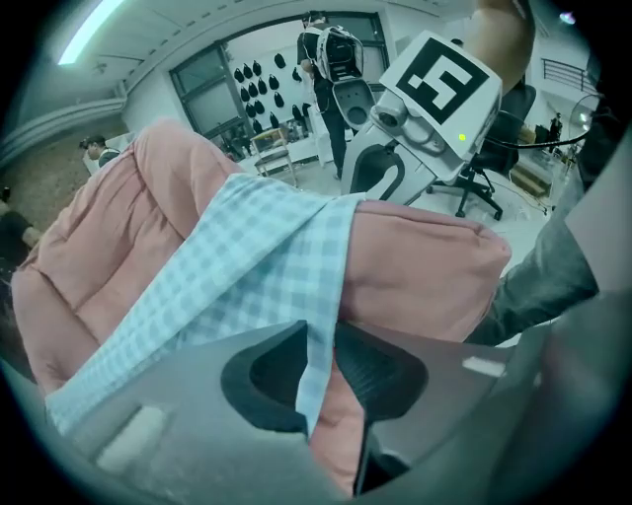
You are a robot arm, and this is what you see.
the spot at pixel (372, 308) depth value: 8.9 cm
the cloth at (268, 255) depth (from camera): 11.8 cm
dist the spot at pixel (377, 235) to the cloth at (268, 255): 8.5 cm
distance the spot at pixel (397, 340) to the spot at pixel (343, 221): 8.2 cm
camera range to the spot at pixel (377, 235): 9.7 cm
distance camera to the spot at pixel (343, 221): 10.7 cm
